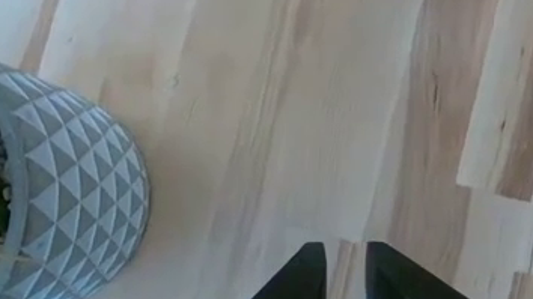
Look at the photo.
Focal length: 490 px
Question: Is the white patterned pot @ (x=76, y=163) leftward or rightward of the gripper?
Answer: left

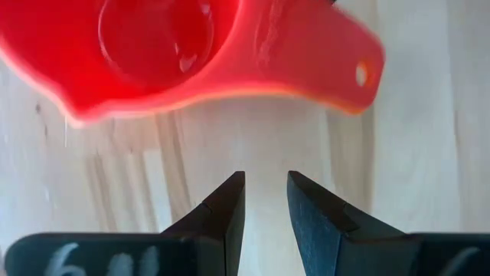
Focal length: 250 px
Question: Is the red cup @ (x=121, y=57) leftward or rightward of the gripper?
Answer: left

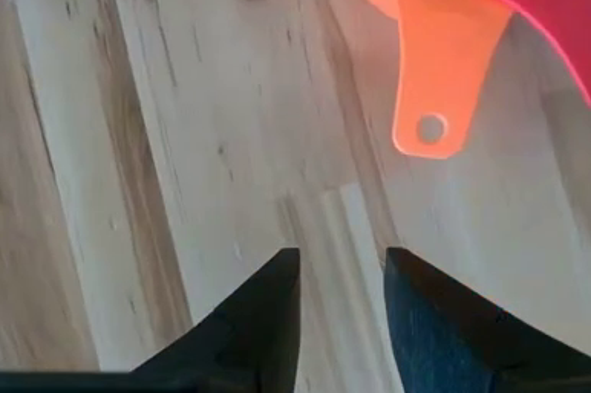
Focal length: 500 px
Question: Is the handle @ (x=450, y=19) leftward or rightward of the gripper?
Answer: right

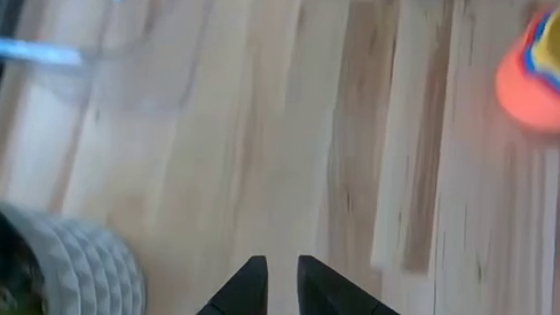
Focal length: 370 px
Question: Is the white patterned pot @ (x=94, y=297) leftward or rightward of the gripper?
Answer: left

